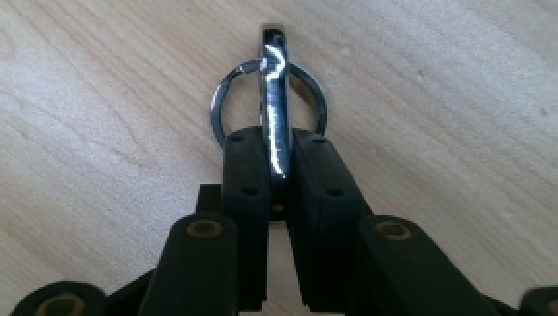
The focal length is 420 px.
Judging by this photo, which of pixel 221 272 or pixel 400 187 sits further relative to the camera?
pixel 400 187

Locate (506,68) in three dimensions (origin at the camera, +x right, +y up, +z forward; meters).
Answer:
(0.058, 0.023, 0.112)

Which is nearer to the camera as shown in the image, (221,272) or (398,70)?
(221,272)

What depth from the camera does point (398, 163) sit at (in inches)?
4.51

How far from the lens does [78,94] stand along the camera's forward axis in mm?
110

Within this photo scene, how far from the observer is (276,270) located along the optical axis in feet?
0.38

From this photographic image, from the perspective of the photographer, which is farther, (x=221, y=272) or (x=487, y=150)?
(x=487, y=150)

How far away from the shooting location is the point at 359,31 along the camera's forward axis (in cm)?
11.0

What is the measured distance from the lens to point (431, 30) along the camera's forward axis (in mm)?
111

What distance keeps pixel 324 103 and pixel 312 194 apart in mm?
41

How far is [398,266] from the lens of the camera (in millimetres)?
64

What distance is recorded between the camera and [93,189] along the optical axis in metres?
0.11

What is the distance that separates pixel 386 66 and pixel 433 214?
4.1 centimetres

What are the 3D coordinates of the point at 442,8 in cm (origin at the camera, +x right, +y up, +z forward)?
(4.1, 3.8, 11.0)

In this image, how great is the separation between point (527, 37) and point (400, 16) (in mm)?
32

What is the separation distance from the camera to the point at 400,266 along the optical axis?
6.4 centimetres

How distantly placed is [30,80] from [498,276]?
0.452 ft

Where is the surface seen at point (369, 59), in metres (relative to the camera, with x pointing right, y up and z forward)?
(0.023, 0.026, 0.111)

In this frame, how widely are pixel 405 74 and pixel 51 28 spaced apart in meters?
0.10

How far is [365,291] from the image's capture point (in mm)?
70

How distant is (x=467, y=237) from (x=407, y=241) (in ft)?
0.18
